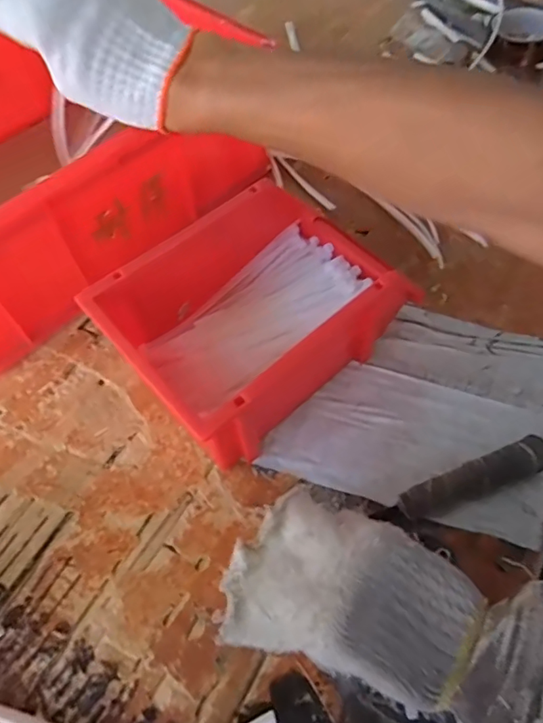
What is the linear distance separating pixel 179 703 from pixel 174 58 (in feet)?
1.373

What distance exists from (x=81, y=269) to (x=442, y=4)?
796mm

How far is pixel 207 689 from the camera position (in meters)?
0.351

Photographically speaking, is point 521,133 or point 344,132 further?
point 344,132

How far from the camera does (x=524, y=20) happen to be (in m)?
0.717

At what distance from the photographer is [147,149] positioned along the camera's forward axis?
0.436 m

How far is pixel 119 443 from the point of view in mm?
438

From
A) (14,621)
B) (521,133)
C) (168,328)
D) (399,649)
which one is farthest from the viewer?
(168,328)

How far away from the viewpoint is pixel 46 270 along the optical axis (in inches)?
17.32

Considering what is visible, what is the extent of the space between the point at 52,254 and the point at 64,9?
19.8 centimetres

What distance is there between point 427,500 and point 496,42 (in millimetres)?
655

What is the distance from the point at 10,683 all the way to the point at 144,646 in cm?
9.0

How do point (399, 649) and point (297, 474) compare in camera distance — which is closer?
point (399, 649)

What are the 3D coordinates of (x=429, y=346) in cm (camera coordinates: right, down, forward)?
(15.1, -1.4, 47.6)

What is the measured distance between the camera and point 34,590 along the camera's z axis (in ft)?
1.255

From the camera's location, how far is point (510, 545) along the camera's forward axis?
39.5cm

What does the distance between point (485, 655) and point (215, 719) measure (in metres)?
0.191

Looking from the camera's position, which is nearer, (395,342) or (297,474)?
(297,474)

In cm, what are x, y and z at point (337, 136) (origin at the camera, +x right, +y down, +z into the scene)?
(3.6, -12.3, 27.1)

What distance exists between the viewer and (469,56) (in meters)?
0.724

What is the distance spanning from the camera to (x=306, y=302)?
450 mm

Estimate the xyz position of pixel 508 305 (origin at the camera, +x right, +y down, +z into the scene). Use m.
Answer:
(0.240, -0.057, 0.501)

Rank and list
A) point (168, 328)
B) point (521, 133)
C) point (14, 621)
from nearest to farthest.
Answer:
point (521, 133) < point (14, 621) < point (168, 328)
